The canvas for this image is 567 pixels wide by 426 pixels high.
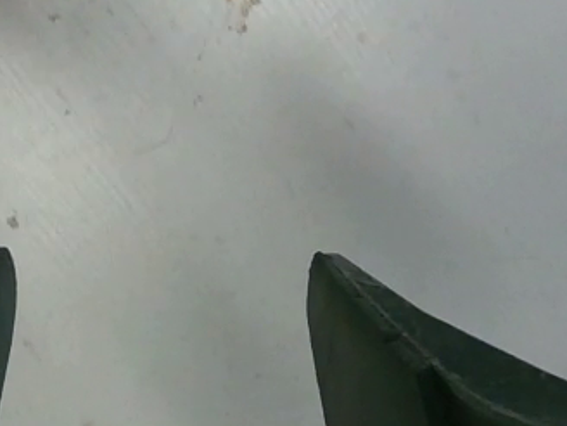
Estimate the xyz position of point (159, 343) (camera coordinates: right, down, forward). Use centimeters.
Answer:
(-5.2, 5.4, 31.4)

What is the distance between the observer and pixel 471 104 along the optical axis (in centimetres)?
29.3

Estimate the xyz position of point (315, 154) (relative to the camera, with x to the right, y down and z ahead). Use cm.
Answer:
(1.1, -2.3, 29.7)

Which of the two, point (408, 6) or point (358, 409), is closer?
point (358, 409)

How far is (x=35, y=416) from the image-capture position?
32.0cm

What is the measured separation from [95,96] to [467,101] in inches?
5.64

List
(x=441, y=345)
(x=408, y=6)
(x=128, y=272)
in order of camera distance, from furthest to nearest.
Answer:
(x=128, y=272) → (x=408, y=6) → (x=441, y=345)

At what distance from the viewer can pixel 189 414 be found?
32.0 centimetres

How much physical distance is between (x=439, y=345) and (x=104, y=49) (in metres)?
0.225

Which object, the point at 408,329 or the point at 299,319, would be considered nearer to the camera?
the point at 408,329

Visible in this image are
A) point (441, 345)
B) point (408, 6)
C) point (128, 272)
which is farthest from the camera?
point (128, 272)

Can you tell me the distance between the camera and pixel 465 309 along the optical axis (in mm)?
310

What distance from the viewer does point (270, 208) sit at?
30.1cm

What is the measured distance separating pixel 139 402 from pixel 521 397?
26.2 centimetres

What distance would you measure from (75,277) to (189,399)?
70 mm

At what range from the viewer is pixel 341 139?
0.971ft

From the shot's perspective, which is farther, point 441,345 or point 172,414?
point 172,414

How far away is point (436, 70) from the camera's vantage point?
29.0 centimetres

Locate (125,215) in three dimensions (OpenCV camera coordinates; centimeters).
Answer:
(-6.5, 0.1, 30.2)

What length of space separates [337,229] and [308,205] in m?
0.015

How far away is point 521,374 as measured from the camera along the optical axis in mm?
90

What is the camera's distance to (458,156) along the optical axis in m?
0.297

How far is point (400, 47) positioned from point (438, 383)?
8.73 inches
